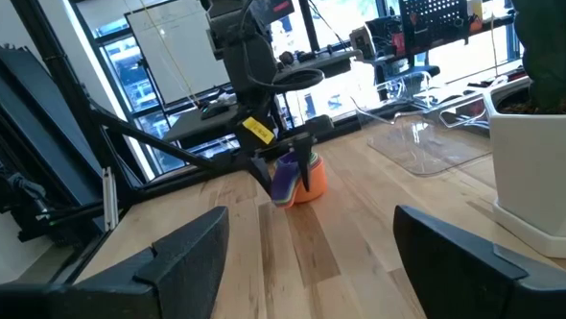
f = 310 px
Which one's further back, point <274, 253> or point <30, 207>? Point <30, 207>
Distance of point <287, 249> from the lens? Answer in mm. Roughly is fine. 411 millimetres
What is the distance between point <287, 249> and point <348, 276>, measured point to point? Answer in mm. Roughly is fine. 102 millimetres
Range to point <28, 227>? Answer in mm. Roughly is fine. 769 millimetres
Depth ordering question: point <28, 69> in front of point <348, 276> relative to the camera? (yes/no) No
